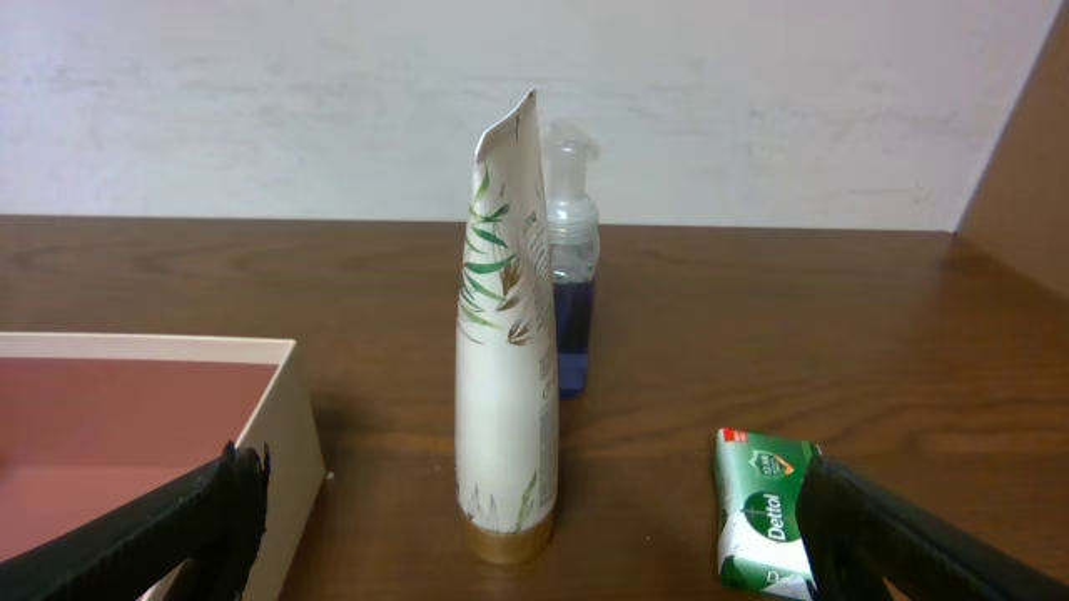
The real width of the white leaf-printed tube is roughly 0.038 m.
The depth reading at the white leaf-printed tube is 0.199 m.
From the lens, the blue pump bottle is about 0.320 m away.
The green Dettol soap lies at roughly 0.252 m from the camera.
